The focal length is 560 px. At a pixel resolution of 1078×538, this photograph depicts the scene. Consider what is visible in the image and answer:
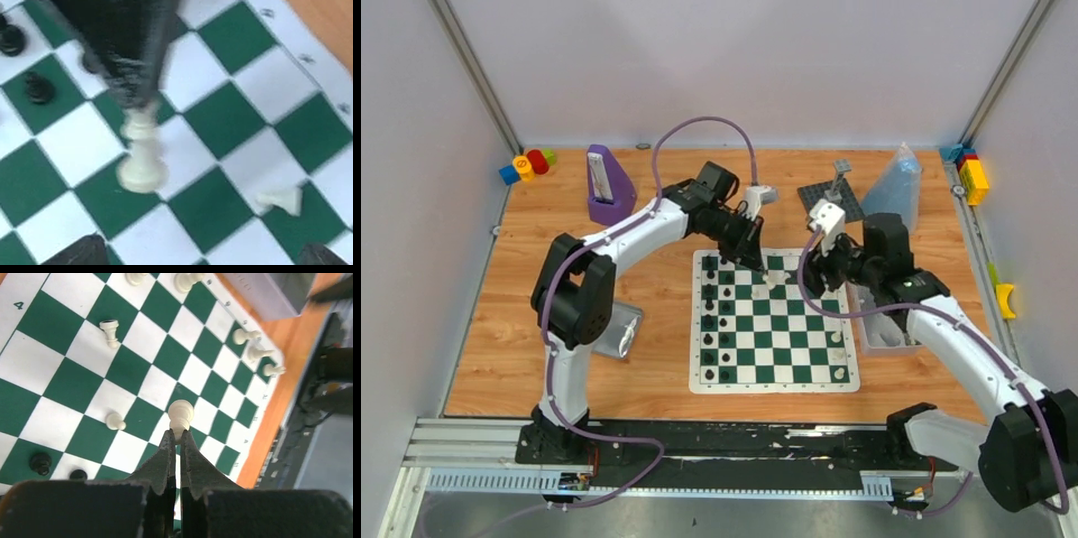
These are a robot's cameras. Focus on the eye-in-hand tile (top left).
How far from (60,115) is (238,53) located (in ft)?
0.359

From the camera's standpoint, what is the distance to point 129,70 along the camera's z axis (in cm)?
20.0

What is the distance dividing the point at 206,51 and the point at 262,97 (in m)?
0.044

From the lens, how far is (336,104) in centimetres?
32.1

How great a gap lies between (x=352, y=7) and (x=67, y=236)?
0.712 ft

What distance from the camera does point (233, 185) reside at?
30.9 cm

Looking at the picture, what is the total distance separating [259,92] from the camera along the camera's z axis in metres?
0.324

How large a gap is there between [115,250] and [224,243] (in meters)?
0.059

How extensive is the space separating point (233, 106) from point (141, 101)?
4.89 inches

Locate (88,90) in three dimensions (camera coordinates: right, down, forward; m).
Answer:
(-0.050, -0.024, 0.328)

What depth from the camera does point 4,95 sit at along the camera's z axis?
329mm

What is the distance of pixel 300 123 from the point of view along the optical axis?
1.044ft

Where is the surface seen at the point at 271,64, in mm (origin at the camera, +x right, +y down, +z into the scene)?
(56, -40, 330)

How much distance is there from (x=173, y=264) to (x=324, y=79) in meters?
0.138

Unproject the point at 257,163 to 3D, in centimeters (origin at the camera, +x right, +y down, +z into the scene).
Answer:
(4.7, 1.8, 31.2)

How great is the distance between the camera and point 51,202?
12.18 inches

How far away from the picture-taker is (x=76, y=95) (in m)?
0.327

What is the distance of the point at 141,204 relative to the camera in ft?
1.007
